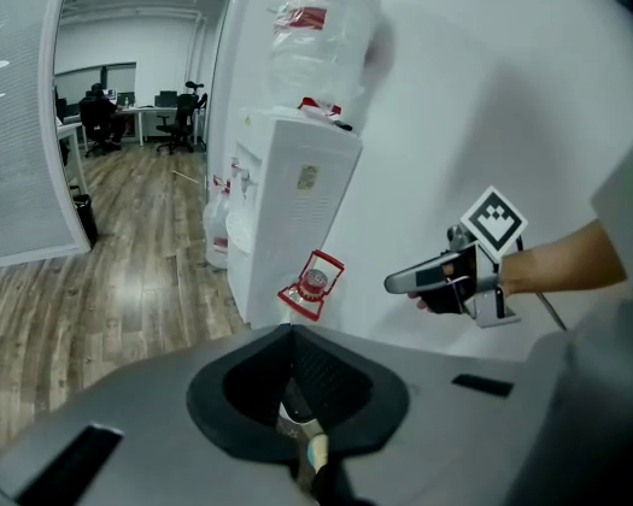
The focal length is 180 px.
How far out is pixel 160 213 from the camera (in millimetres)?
1157

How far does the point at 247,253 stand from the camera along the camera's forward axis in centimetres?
53.7

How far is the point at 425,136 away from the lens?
34.9 centimetres

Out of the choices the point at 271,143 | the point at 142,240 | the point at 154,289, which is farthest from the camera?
the point at 142,240

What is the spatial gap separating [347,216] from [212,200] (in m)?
0.641

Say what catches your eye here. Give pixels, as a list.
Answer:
- bottle (320, 24)
- white water dispenser (296, 206)

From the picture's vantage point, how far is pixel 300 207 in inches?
19.69

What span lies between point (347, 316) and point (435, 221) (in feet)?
1.455

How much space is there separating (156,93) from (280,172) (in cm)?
460.2

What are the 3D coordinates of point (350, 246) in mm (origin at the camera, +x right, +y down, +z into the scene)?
(112, -21, 601)

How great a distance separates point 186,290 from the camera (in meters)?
0.805

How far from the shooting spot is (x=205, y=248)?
1.064m

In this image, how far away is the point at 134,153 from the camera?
1.947m

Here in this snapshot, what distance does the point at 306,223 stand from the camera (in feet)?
1.842

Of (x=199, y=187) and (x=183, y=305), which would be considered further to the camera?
(x=199, y=187)

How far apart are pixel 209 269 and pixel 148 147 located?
3653mm

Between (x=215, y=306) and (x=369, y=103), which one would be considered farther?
(x=215, y=306)

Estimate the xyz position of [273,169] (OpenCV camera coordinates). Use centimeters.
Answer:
(-9.4, -18.7, 37.0)
